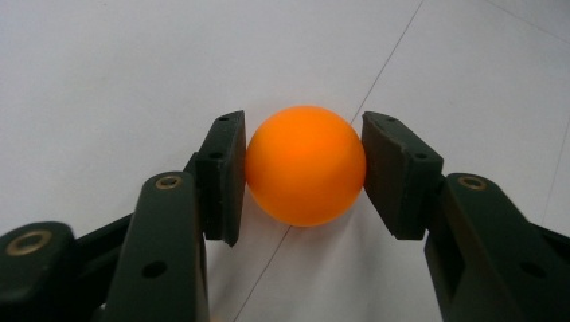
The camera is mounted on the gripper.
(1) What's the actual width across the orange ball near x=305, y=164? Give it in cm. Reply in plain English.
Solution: Somewhere near 3.8 cm.
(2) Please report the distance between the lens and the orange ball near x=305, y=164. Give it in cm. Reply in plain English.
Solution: Around 8.3 cm.
